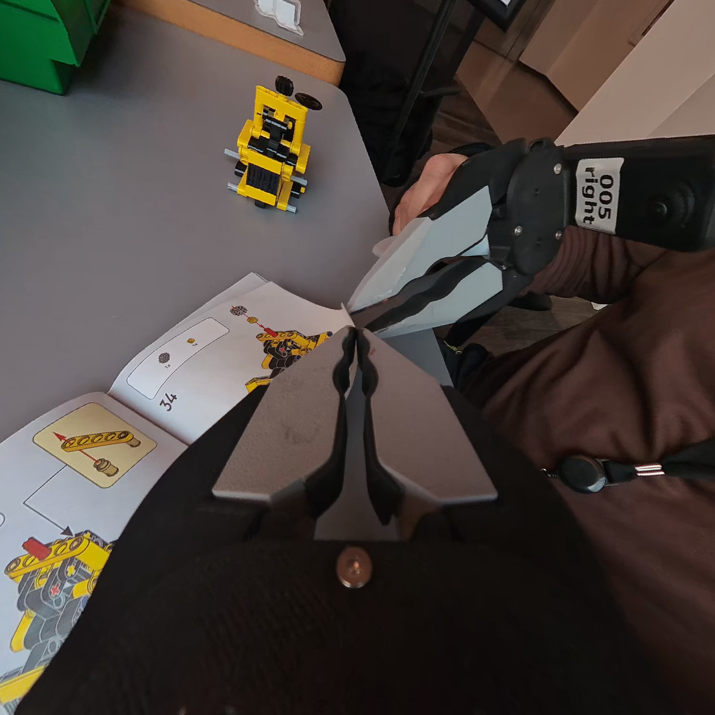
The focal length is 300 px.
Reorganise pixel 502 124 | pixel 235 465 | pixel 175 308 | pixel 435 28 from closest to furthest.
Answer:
pixel 235 465
pixel 175 308
pixel 435 28
pixel 502 124

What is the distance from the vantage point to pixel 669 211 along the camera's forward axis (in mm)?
139

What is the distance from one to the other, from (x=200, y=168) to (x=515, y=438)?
384 mm

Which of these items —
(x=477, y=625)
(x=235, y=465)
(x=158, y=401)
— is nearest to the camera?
(x=477, y=625)

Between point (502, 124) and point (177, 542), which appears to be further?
point (502, 124)

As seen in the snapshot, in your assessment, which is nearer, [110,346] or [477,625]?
[477,625]

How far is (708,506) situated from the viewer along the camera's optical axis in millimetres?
210

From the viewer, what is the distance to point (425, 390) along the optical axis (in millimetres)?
93

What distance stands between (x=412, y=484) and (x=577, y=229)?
15.40 inches

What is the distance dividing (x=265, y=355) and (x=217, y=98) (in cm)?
30.9

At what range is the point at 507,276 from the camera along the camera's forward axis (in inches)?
7.62

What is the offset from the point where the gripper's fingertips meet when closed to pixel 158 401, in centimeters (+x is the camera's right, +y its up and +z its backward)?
(-10.5, -3.8, -0.5)

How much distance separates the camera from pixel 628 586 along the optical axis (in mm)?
225

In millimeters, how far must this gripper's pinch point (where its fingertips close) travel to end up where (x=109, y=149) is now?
248

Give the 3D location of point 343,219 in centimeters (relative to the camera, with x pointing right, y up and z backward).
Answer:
(-1.4, 13.4, -29.1)

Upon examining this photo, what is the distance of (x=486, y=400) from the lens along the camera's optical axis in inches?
14.05

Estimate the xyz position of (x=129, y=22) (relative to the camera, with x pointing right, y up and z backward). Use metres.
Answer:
(-0.242, 0.356, -0.319)

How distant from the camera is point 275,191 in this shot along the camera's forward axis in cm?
24.0

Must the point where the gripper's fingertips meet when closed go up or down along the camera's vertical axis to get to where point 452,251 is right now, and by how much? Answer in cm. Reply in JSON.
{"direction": "up", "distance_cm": 4.4}

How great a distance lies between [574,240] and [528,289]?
0.222 ft

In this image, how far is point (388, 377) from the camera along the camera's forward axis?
0.324 ft

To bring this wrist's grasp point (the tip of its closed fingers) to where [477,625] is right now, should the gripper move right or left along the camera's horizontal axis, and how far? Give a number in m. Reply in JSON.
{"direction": "right", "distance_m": 0.018}

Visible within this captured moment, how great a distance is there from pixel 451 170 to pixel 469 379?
28.5 cm

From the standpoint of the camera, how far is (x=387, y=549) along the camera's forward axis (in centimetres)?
5.2

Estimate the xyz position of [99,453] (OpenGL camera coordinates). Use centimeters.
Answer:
(-11.0, -4.1, -12.7)

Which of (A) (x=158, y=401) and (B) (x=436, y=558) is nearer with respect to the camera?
(B) (x=436, y=558)

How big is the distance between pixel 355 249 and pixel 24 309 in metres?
0.222
